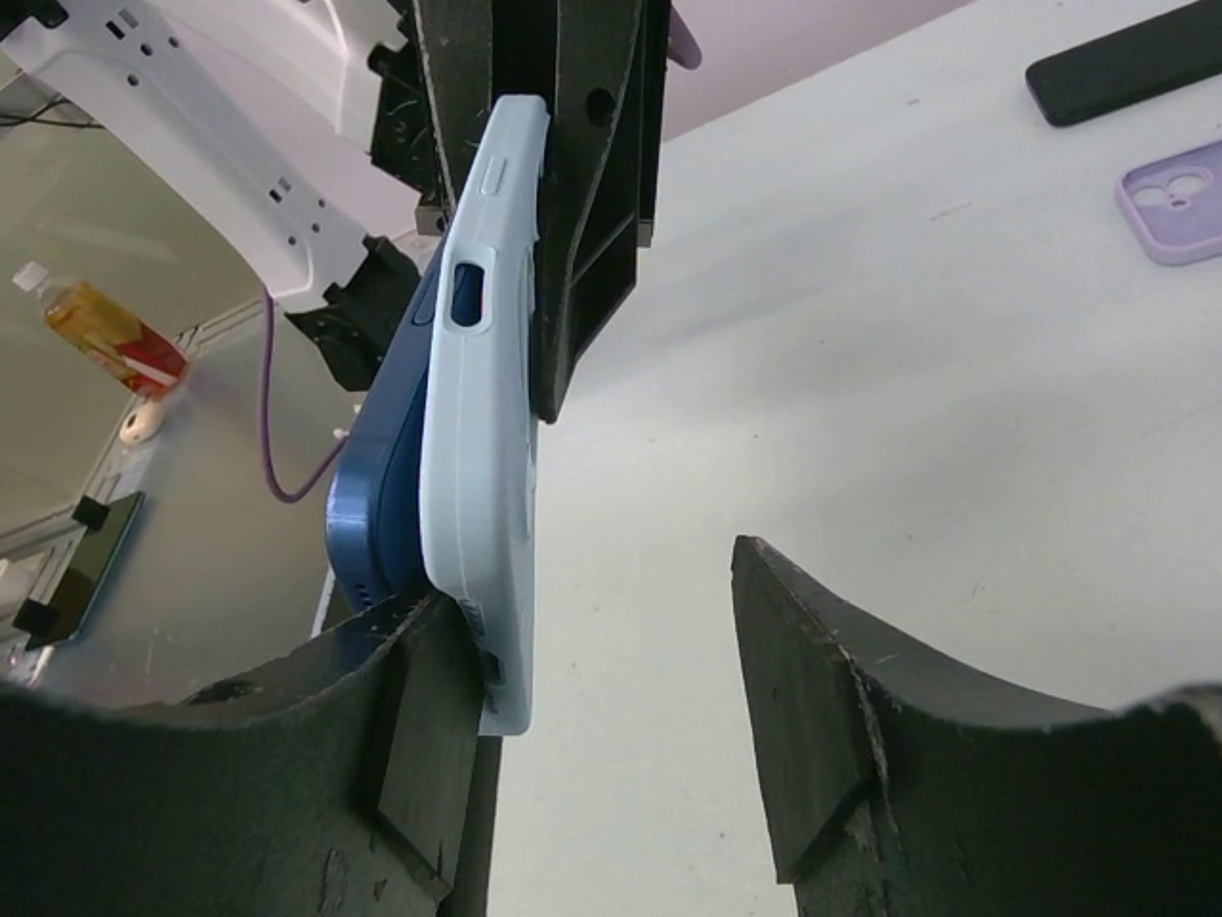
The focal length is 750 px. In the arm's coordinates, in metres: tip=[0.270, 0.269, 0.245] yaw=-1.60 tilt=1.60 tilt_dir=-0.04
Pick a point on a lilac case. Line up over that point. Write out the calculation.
Lilac case: at (1169, 199)
Going straight down, the gripper lands at: (613, 547)
Error right in the picture ≈ 0.239 m
Error up in the picture ≈ 0.290 m
Picture right, in the arm's axes = (cos(yaw), sin(yaw)) = (cos(-1.60), sin(-1.60)) = (-0.029, -1.000)
Picture up, in the arm's axes = (-sin(yaw), cos(yaw)) = (1.000, -0.029)
Move = error right × picture right + error up × picture up = 0.239 × (-0.029, -1.000) + 0.290 × (1.000, -0.029) = (0.283, -0.247) m
Goal = tip + move = (0.270, 0.269) + (0.283, -0.247) = (0.553, 0.022) m
Length of the move = √(0.283² + (-0.247)²) = 0.376 m
Lined up before the move (within 0.02 m)? 0.376 ≥ 0.02, so no
